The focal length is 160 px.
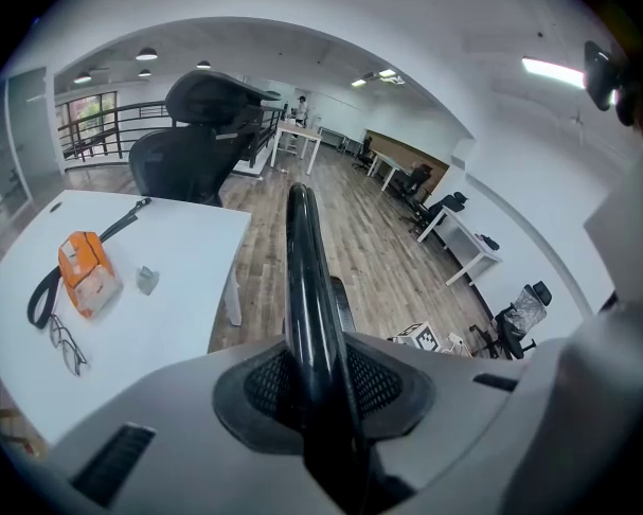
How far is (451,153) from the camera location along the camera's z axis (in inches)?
101.15

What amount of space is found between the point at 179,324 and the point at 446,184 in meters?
4.246

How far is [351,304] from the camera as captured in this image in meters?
1.259

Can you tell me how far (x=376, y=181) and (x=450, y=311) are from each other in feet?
13.477

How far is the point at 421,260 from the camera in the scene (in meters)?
2.164

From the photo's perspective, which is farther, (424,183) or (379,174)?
(379,174)

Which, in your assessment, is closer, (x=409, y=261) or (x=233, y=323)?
(x=233, y=323)

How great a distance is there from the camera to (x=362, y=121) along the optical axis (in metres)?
5.059

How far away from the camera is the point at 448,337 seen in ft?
4.333

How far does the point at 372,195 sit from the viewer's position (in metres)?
3.368

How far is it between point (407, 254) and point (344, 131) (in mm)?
6053

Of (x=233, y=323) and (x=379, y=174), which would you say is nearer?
(x=233, y=323)

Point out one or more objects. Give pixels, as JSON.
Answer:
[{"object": "orange pouch", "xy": [87, 272]}]

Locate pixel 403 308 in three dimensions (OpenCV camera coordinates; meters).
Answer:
(0.787, 0.498, 1.411)

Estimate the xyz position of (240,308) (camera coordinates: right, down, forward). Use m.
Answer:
(-0.508, 0.328, 0.921)

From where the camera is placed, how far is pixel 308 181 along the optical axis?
268.2cm

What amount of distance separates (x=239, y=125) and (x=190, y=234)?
1.095 feet

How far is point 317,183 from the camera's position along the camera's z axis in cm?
273.3
